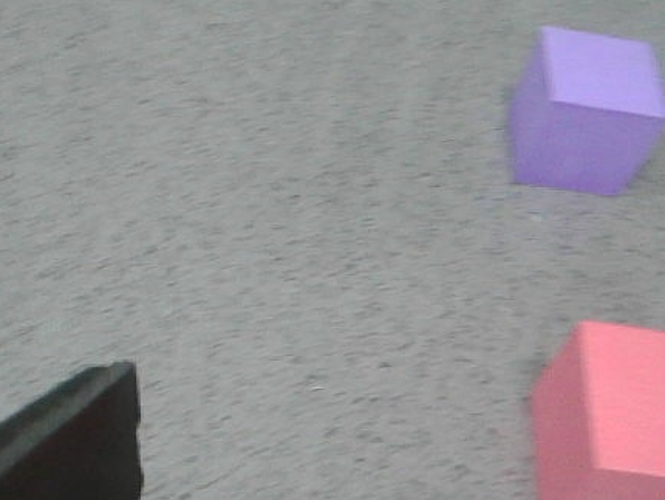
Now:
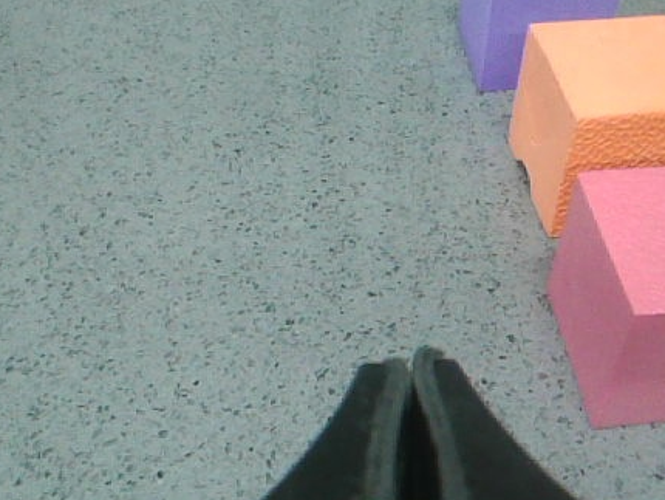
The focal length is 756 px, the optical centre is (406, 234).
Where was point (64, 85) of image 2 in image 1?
[151, 93]
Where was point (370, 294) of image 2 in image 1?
[382, 364]
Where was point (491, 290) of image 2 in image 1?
[484, 382]
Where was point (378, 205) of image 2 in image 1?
[404, 278]
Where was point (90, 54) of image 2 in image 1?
[178, 65]
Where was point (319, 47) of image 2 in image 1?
[381, 103]
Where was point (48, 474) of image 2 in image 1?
hidden
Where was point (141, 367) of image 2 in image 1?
[185, 390]
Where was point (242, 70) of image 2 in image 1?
[309, 112]
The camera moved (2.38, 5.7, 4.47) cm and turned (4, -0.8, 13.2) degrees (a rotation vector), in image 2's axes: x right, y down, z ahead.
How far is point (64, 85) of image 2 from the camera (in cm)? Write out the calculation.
Same point in image 1: (151, 93)
Lens distortion: small
Corrected for the turn = (151, 93) rotated by (-4, 0.8, -13.2) degrees = (145, 207)
Disparity in y = 207 − 85 = 122 px
Pixels from centre = 207 − 234 = -27 px
Depth = (focal length × move down − pixels from centre × move ahead) ÷ disparity = (756 × 5.7 − (-27) × 4.47) ÷ 122 = (4309.2 − (-120.69)) ÷ 122 = 4429.89 ÷ 122 = 36.3 cm
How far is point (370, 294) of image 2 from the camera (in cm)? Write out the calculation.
Same point in image 1: (382, 364)
Lens distortion: small
Corrected for the turn = (382, 364) rotated by (-4, 0.8, -13.2) degrees = (429, 419)
Disparity in y = 419 − 294 = 125 px
Pixels from centre = 419 − 234 = 185 px
Depth = (focal length × move down − pixels from centre × move ahead) ÷ disparity = (756 × 5.7 − 185 × 4.47) ÷ 125 = (4309.2 − 826.95) ÷ 125 = 3482.25 ÷ 125 = 27.9 cm
